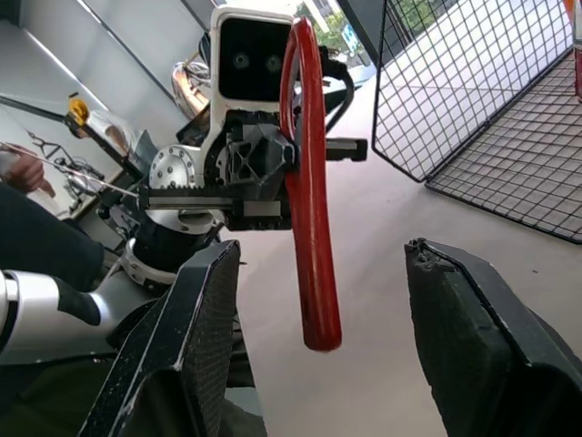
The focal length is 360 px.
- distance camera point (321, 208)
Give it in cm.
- Point (321, 208) sits about 9.0 cm away.
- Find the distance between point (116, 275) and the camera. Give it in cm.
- Around 32.4 cm.
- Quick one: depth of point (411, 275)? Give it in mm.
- It's roughly 97 mm from the lens.
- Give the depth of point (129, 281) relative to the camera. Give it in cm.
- It's roughly 31.9 cm from the lens.
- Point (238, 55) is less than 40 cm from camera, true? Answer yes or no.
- Yes
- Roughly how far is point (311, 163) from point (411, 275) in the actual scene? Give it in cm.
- approx 4.0 cm
